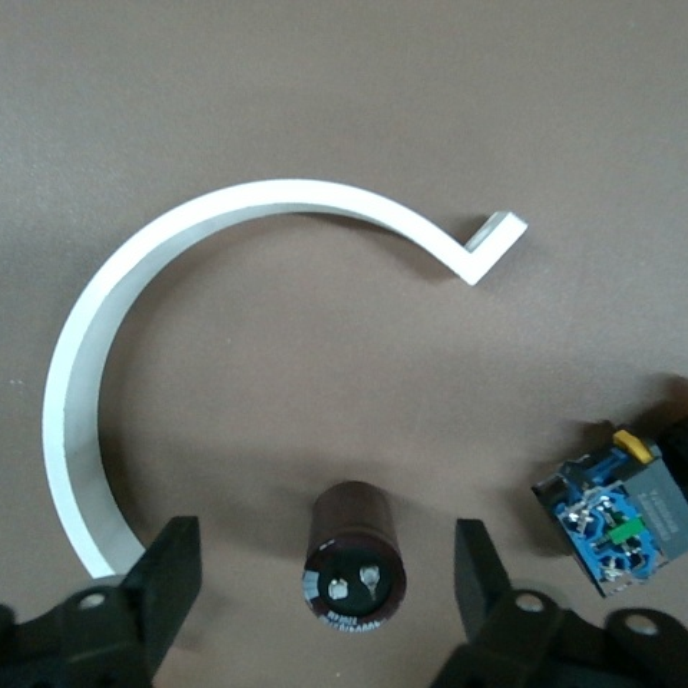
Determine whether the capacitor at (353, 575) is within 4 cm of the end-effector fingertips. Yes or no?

Yes.

